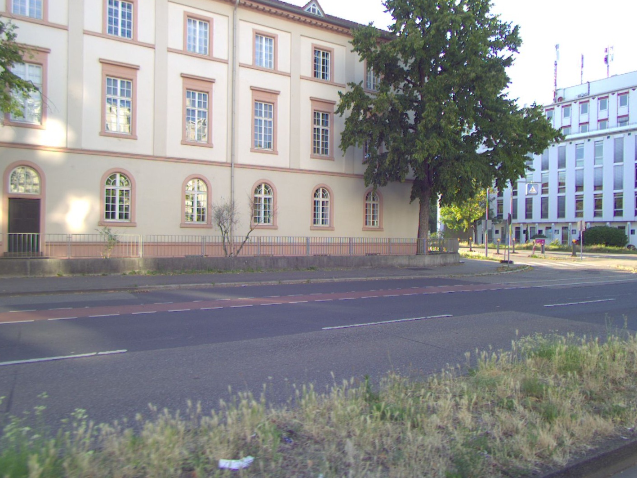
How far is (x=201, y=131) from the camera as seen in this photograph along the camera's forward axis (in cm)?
2137

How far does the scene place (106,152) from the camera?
18.7 m

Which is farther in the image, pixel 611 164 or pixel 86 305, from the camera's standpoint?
pixel 611 164

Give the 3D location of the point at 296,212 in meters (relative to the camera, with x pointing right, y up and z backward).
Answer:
(-1.23, 1.39, -23.81)

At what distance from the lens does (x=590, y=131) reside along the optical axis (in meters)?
64.9

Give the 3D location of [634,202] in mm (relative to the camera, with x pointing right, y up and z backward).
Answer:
(44815, 5024, -65832)

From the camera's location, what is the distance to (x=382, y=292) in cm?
1189

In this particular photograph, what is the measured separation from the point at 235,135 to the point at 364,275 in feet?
32.6

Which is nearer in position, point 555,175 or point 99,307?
point 99,307

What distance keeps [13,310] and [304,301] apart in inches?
231

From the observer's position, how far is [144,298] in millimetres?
10333

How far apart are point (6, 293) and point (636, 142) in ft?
238

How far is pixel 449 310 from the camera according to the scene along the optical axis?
8.88m

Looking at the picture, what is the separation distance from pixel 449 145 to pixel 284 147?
895cm

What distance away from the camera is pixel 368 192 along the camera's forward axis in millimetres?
26569

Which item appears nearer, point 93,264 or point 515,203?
point 93,264

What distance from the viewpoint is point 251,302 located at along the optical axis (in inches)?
386

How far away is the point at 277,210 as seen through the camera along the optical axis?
2318cm

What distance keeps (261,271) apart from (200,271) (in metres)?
2.29

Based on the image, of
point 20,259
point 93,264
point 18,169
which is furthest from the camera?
point 18,169

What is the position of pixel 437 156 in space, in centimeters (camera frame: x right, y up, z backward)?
(564, 379, -2152)

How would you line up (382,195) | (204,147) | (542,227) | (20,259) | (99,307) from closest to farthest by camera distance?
(99,307)
(20,259)
(204,147)
(382,195)
(542,227)

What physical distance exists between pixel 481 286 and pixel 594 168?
62.5 m
